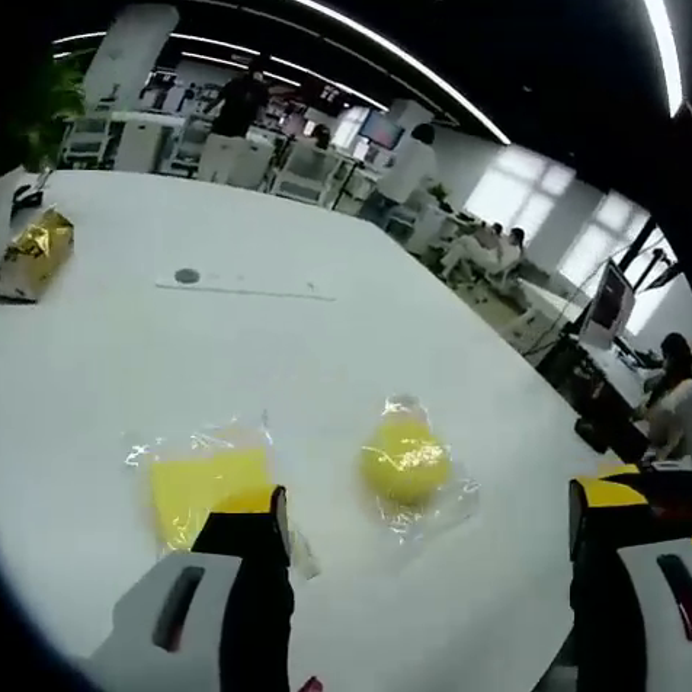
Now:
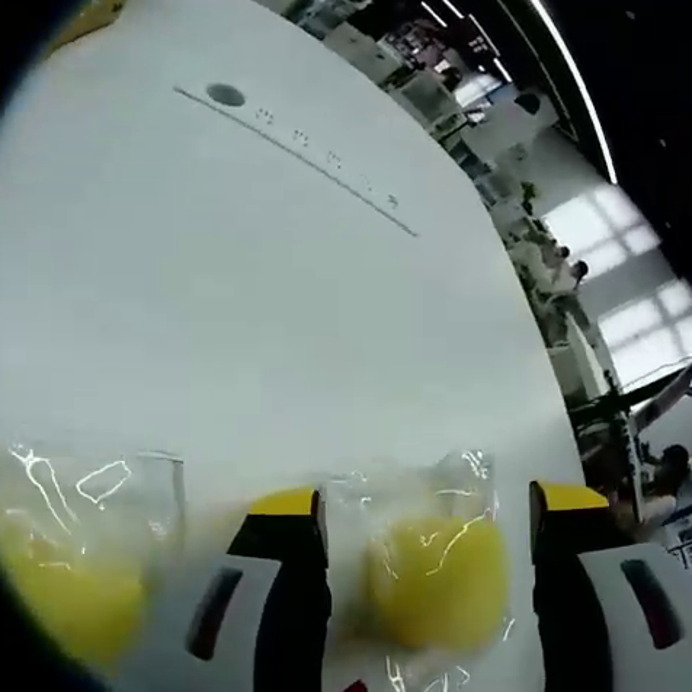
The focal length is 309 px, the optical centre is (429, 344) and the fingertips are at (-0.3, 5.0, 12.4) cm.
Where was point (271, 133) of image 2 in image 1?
[220, 285]
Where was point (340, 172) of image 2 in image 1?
[272, 286]
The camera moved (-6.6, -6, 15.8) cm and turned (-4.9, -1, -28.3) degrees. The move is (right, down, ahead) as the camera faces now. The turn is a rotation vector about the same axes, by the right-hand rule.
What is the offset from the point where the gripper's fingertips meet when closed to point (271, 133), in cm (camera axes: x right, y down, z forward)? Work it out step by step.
In image 1: (220, 285)
Lens distortion: too large to triangulate
Depth by eye ~ 18.7 cm
Right of the camera ~ -13.3 cm
Down from the camera ~ -17.7 cm
From the fingertips = (right, down, depth) - fingertips = (-13.3, -17.7, 18.7) - (-0.3, 5.0, 12.4) = (-13.0, -22.7, 6.3) cm
Is that point where the fingertips would close? no
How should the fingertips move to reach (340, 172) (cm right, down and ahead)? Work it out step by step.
In image 1: (272, 286)
Lens distortion: too large to triangulate
Depth by eye ~ 25.4 cm
Right of the camera ~ -8.5 cm
Down from the camera ~ -16.5 cm
From the fingertips = (right, down, depth) - fingertips = (-8.5, -16.5, 25.4) - (-0.3, 5.0, 12.4) = (-8.2, -21.5, 13.0) cm
Is that point where the fingertips would close? no
